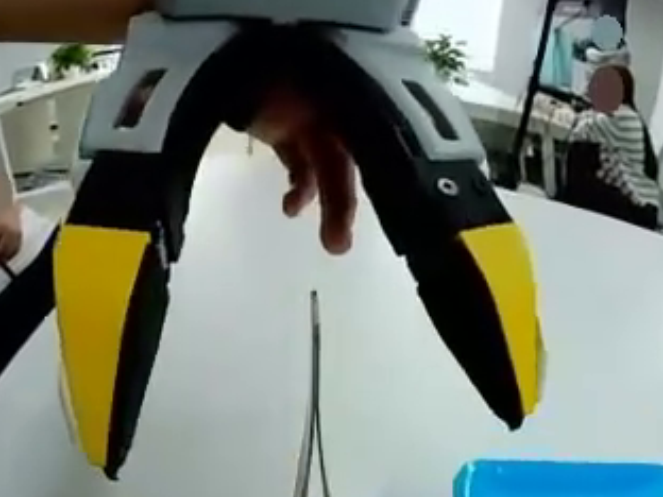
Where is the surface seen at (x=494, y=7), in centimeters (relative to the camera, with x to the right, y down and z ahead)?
(141.3, -225.4, 344.8)

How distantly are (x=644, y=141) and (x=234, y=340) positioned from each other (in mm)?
2070

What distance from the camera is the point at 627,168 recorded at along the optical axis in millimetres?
1704

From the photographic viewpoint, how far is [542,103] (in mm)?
1843

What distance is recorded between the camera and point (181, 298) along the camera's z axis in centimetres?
31.9

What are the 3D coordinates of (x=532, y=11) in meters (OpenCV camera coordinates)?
(1.717, -2.206, 3.306)

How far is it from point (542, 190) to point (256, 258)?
2127 mm

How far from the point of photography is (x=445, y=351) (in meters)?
0.291

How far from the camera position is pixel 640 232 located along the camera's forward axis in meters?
0.626

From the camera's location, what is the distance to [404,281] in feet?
1.213

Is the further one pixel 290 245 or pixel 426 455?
pixel 290 245

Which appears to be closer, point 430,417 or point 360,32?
point 360,32

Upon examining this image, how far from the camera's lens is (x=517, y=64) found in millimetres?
3534

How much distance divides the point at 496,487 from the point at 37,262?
84.3cm

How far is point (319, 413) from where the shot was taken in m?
0.232

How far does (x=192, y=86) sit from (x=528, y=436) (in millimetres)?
243

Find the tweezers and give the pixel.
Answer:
[315,436]

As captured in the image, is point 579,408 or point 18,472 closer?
point 18,472
